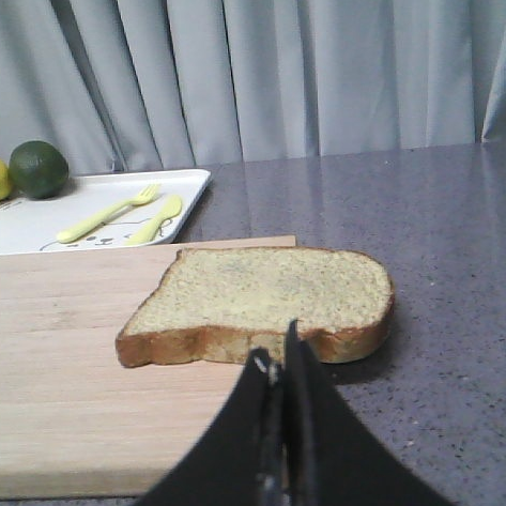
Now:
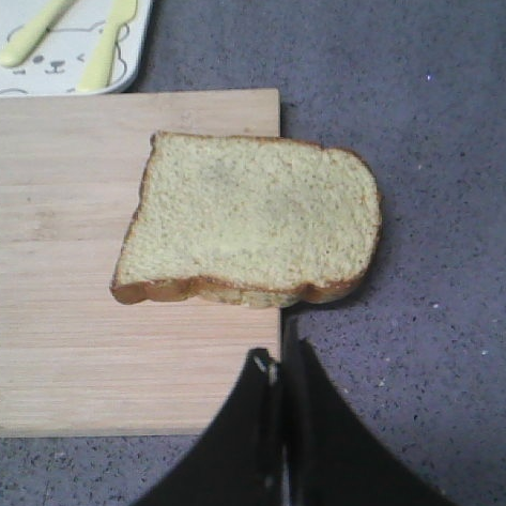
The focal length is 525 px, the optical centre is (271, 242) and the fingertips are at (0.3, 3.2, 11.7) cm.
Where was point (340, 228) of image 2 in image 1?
[351, 296]
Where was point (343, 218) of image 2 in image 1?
[354, 290]
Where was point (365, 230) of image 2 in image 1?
[377, 297]
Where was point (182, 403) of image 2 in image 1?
[172, 443]
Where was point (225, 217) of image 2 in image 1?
[238, 291]
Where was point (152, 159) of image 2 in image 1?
[176, 263]
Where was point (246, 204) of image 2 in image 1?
[259, 283]
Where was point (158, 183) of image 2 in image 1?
[178, 275]
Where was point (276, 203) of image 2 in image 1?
[288, 281]
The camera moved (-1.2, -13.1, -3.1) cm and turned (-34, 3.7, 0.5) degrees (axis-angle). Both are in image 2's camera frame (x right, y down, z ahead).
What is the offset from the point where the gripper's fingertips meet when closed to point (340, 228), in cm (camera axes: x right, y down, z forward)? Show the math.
In image 1: (351, 296)
Lens distortion: small
Without the rotation = (351, 296) rotated by (34, -3.7, -0.5) degrees = (323, -38)
Shift in y = -38 - 228 = -266 px
Pixels from centre = -38 - 242 = -280 px
Depth = (focal length · move down - pixels from centre · move ahead) / shift = (525 · (-13.1) - (-280) · (-3.1)) / (-266) = (-6877.5 - 868) / (-266) = -7745.5 / (-266) = 29.1 cm
Right of the camera = (x - centre x) · depth / focal length = (340 - 271) · 29.1 / 525 = 3.8 cm
Down from the camera = (y - centre y) · depth / focal length = (228 - 242) · 29.1 / 525 = -0.8 cm
From the fingertips = (right, down, depth) - fingertips = (3.8, -0.8, 29.1) - (0.3, 3.2, 11.7) = (3.5, -4.0, 17.4) cm
Would the fingertips close on that exact spot? no
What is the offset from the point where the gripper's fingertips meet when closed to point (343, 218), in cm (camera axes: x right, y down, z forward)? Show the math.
In image 1: (354, 290)
Lens distortion: small
Without the rotation = (354, 290) rotated by (34, -3.7, -0.5) degrees = (326, -46)
Shift in y = -46 - 218 = -264 px
Pixels from centre = -46 - 242 = -288 px
Depth = (focal length · move down - pixels from centre · move ahead) / shift = (525 · (-13.1) - (-288) · (-3.1)) / (-264) = (-6877.5 - 892.8) / (-264) = -7770.3 / (-264) = 29.4 cm
Right of the camera = (x - centre x) · depth / focal length = (343 - 271) · 29.4 / 525 = 4.0 cm
Down from the camera = (y - centre y) · depth / focal length = (218 - 242) · 29.4 / 525 = -1.3 cm
From the fingertips = (right, down, depth) - fingertips = (4.0, -1.3, 29.4) - (0.3, 3.2, 11.7) = (3.7, -4.5, 17.7) cm
Would the fingertips close on that exact spot? no
